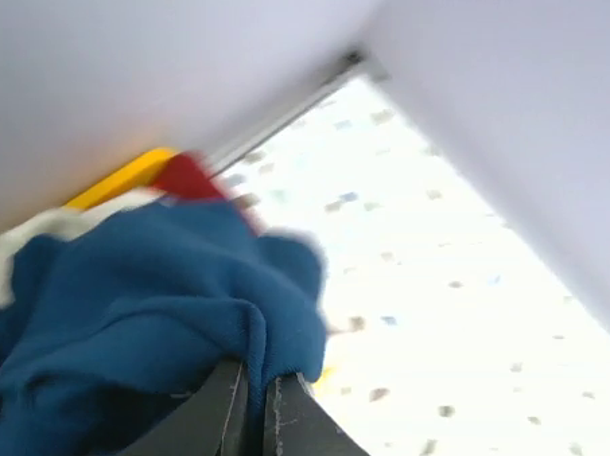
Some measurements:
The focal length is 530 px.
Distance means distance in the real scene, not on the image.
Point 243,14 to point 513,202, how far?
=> 430 mm.
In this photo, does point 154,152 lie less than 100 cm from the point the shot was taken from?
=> Yes.
